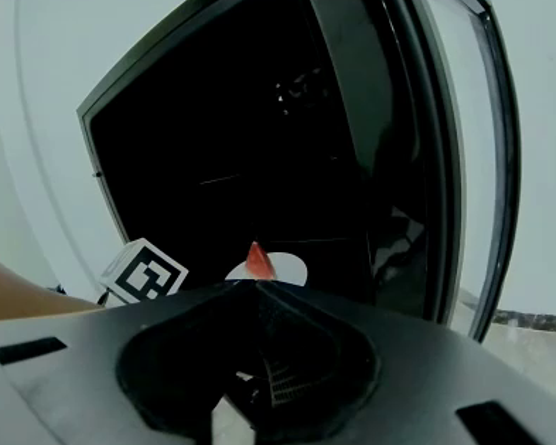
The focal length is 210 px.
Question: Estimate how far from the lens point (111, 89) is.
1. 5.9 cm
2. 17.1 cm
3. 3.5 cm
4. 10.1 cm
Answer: 2.

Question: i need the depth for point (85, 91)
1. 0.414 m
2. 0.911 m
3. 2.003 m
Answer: 1.

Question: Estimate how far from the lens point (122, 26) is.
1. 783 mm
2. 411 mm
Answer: 2.

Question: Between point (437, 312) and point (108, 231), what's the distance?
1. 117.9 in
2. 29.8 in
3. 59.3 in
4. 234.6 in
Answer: 2.

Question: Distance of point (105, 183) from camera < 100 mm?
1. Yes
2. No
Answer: 2.

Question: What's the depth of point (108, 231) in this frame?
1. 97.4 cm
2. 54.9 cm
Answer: 2.

